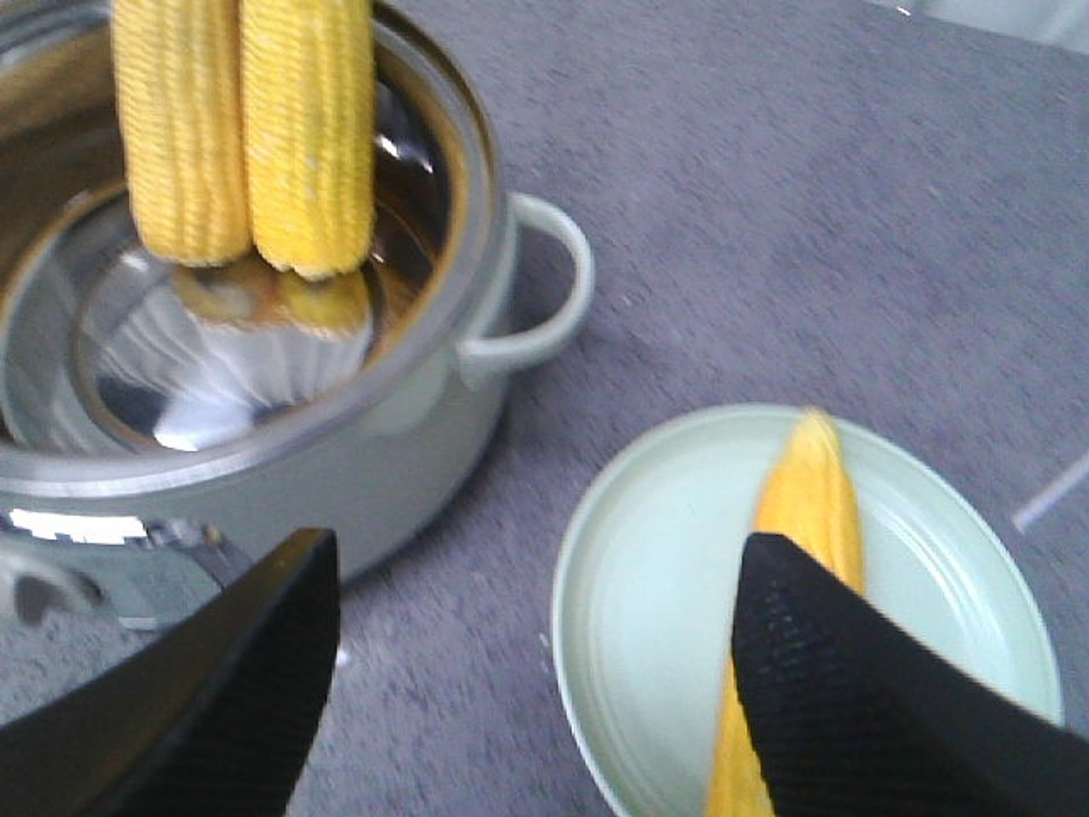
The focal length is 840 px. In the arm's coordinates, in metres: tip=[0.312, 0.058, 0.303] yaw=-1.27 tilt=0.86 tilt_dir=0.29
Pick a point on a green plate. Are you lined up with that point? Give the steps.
Green plate: pixel (647, 562)
Where the gripper would land if it went straight down: (518, 754)
Offset right in the image ≈ 0.054 m
Offset up in the image ≈ 0.075 m
Image right, in the arm's axes = (cos(yaw), sin(yaw)) = (cos(-1.27), sin(-1.27)) = (0.296, -0.955)
Image up, in the arm's axes = (-sin(yaw), cos(yaw)) = (0.955, 0.296)
Move = offset right * image right + offset up * image up = 0.054 * (0.296, -0.955) + 0.075 * (0.955, 0.296) = (0.088, -0.029) m
New position = tip + move = (0.312, 0.058) + (0.088, -0.029) = (0.400, 0.029) m
Distance to move = sqrt(0.088^2 + (-0.029)^2) = 0.093 m
Lined up (within 0.02 m)? 0.093 >= 0.02, so no
